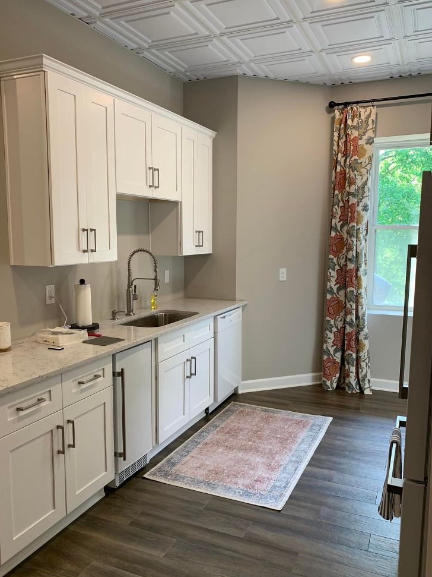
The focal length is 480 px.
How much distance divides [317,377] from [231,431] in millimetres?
1511

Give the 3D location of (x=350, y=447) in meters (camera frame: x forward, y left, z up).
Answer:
(3.42, -0.95, -1.13)

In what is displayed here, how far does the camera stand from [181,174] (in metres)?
3.89

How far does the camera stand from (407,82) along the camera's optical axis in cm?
432

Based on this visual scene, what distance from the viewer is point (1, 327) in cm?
246

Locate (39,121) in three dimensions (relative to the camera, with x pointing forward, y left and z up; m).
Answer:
(2.53, 0.93, 0.88)

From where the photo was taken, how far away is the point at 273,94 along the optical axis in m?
4.43

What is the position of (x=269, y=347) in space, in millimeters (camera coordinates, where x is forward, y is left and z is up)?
(4667, -520, -575)

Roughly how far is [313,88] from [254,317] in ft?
7.27

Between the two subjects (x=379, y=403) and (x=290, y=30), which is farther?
(x=379, y=403)

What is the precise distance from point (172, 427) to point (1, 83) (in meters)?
2.36

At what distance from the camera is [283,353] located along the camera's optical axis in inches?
186

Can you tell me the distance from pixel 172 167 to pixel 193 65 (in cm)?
97

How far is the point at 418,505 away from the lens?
1.43 meters

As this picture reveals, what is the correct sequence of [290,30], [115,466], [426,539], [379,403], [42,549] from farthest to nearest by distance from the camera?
[379,403], [290,30], [115,466], [42,549], [426,539]

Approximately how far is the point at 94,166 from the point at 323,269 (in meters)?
2.64

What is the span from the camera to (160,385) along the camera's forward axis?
3150 millimetres

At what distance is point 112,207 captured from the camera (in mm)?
3061

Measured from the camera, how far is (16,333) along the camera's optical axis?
276cm

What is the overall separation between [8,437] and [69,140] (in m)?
1.60

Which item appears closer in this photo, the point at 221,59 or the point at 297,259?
the point at 221,59

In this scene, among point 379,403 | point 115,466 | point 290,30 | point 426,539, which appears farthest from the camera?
point 379,403

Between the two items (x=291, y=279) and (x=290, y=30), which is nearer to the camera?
(x=290, y=30)
